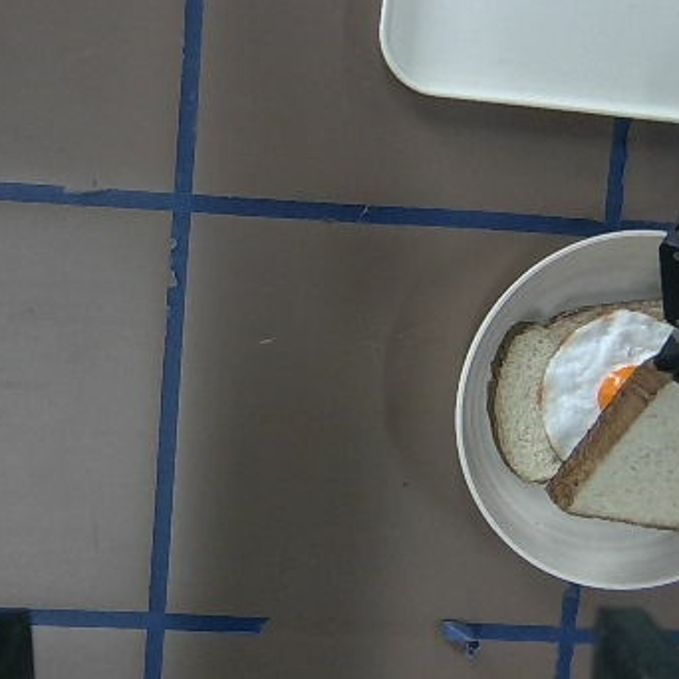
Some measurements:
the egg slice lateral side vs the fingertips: Right
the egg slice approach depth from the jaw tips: 339 millimetres
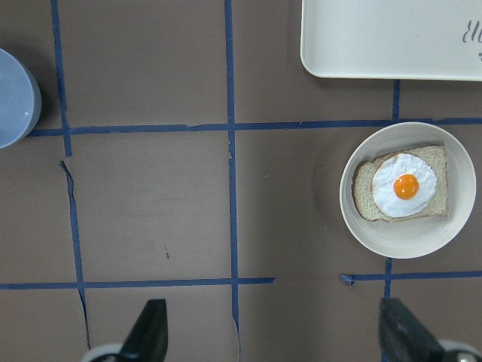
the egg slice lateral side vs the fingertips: Right
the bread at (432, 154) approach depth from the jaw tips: 352 millimetres
